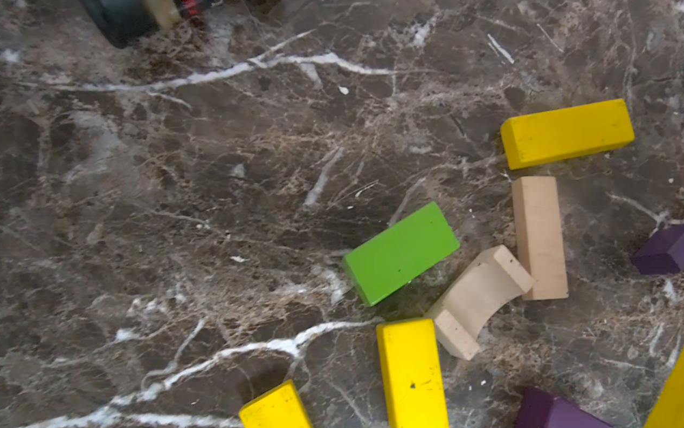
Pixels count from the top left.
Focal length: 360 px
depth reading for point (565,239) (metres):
0.233
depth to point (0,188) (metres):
0.223
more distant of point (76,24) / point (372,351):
point (76,24)
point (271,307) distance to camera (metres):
0.215
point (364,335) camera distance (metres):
0.214
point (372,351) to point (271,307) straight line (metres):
0.064
